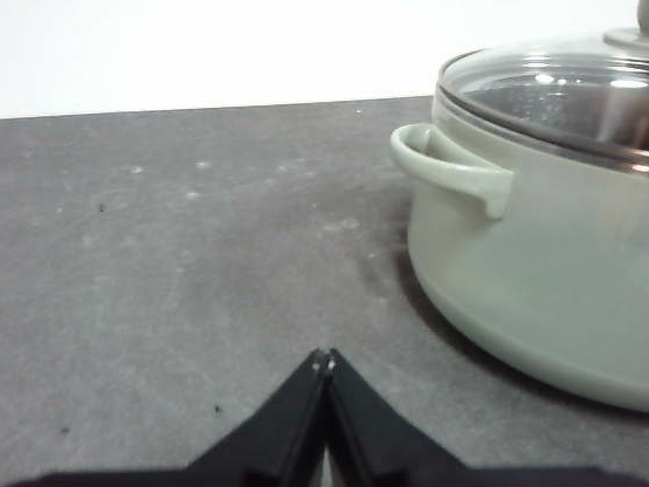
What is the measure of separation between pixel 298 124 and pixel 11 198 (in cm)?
33.6

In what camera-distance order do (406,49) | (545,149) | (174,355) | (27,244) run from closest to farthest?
(545,149)
(174,355)
(27,244)
(406,49)

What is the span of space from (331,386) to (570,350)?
183mm

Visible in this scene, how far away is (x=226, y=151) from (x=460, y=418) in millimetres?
411

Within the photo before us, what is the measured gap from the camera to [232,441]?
0.086 metres

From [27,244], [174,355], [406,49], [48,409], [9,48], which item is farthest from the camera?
[406,49]

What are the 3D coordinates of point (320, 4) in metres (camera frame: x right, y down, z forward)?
(-0.005, -0.313, 0.707)

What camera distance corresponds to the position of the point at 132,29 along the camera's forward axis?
66.5 cm

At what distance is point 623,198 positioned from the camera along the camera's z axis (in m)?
0.213

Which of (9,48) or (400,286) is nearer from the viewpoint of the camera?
(400,286)

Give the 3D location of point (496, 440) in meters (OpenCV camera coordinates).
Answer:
(0.085, 0.097, 0.260)

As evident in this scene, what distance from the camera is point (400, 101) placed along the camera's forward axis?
77.5 cm

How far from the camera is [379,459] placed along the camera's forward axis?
0.080 metres

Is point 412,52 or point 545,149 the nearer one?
point 545,149

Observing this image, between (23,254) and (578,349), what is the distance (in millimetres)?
371

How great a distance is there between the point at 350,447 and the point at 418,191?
252mm

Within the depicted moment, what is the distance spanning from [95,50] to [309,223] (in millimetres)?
409

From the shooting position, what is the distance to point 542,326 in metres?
0.253

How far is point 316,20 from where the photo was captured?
71.6 centimetres

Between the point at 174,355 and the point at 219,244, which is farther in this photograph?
the point at 219,244

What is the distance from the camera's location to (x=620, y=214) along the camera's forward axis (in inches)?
8.49

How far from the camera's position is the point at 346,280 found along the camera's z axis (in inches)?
14.82

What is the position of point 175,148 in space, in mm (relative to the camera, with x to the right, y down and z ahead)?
(-164, -105, 591)
